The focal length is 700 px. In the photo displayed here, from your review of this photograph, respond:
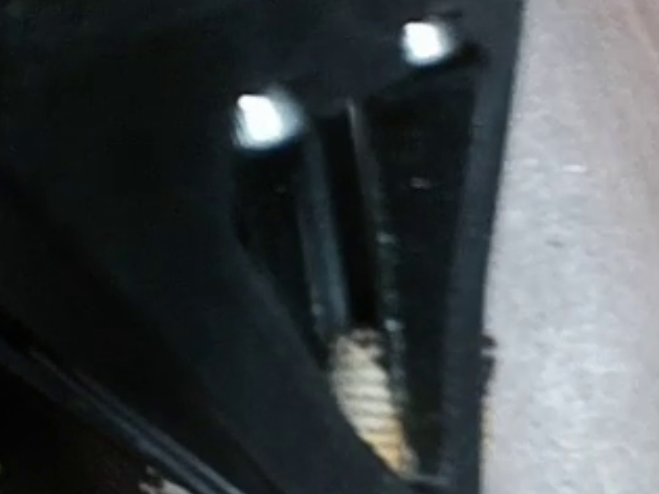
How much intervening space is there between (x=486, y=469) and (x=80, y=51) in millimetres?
91

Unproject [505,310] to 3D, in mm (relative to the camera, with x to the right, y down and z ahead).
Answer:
(28, 10, 108)

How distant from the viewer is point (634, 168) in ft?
0.374

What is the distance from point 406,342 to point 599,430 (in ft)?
0.160

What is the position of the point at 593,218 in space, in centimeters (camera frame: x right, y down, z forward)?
(4.4, -0.5, 11.2)

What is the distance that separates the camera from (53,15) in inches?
1.20

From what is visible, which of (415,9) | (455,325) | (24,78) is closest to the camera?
(24,78)

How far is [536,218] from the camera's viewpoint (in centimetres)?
11.1

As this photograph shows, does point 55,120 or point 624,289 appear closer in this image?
point 55,120

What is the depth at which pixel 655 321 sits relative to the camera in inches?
4.28

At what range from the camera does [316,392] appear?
0.058 meters

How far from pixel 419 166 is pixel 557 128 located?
0.172 ft

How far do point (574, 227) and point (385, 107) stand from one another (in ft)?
0.173

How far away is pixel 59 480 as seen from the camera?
9.2 centimetres

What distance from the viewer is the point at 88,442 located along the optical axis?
93 millimetres

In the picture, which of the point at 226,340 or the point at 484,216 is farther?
the point at 484,216

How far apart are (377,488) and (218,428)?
2.4 centimetres

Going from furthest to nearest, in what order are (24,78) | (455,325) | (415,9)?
1. (455,325)
2. (415,9)
3. (24,78)

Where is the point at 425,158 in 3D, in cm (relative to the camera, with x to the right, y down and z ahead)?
(1.0, -0.9, 7.3)

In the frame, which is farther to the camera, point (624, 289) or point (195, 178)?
point (624, 289)

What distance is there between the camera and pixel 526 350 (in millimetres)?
107

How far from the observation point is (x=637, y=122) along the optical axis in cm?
11.6

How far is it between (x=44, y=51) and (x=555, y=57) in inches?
4.13
